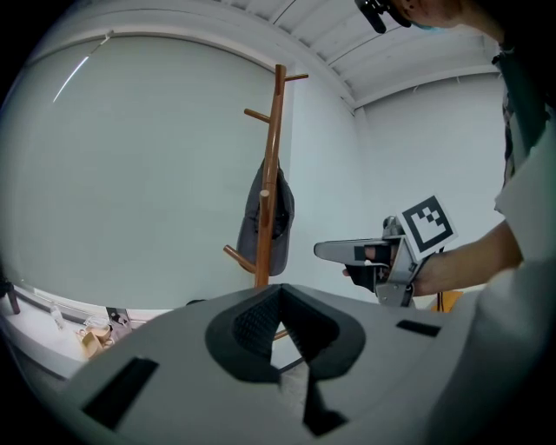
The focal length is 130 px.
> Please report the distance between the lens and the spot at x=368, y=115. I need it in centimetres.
110.3 cm
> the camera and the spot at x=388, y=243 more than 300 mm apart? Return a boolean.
False
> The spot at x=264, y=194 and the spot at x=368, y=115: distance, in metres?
1.866 m
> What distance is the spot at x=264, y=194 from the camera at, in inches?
8.0 in
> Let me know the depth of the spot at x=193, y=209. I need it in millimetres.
604 mm
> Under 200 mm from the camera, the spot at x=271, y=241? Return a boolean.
False
